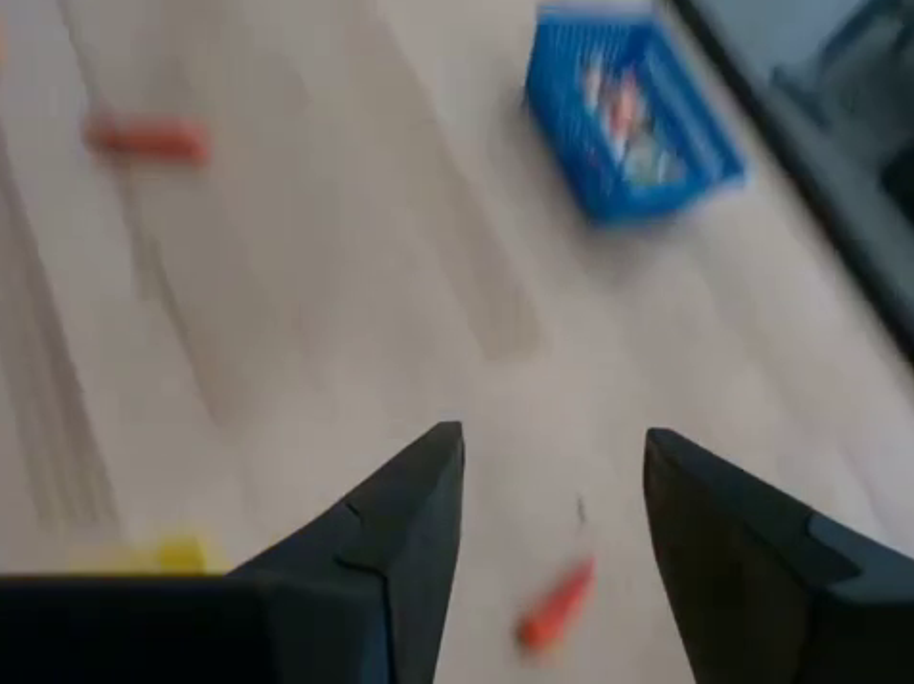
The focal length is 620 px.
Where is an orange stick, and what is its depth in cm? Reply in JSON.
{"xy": [547, 619], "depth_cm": 29.3}
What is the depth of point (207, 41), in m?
0.371
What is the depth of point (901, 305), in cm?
50.3
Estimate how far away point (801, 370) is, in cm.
44.5
